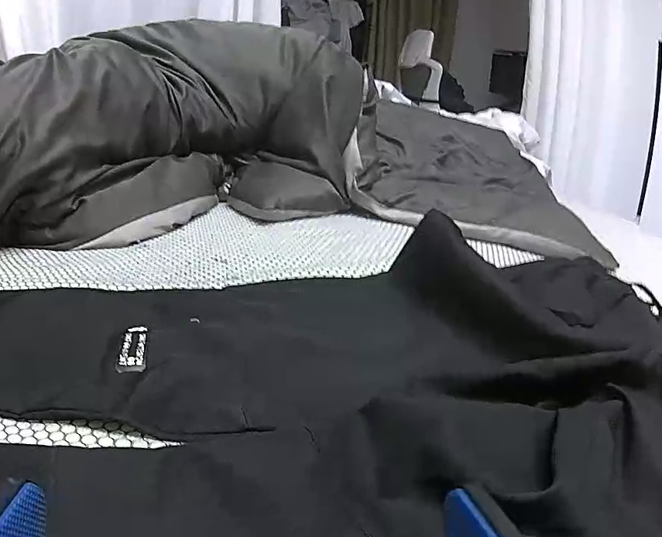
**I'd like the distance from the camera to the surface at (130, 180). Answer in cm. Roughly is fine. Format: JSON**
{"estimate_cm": 61}

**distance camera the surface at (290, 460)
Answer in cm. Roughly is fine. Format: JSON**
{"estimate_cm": 23}

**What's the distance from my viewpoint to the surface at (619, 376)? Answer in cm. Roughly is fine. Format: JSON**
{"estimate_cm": 27}

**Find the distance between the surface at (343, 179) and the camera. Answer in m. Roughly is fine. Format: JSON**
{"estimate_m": 0.77}

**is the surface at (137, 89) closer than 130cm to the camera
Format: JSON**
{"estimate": true}

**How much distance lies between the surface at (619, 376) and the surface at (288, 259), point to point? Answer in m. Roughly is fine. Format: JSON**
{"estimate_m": 0.40}

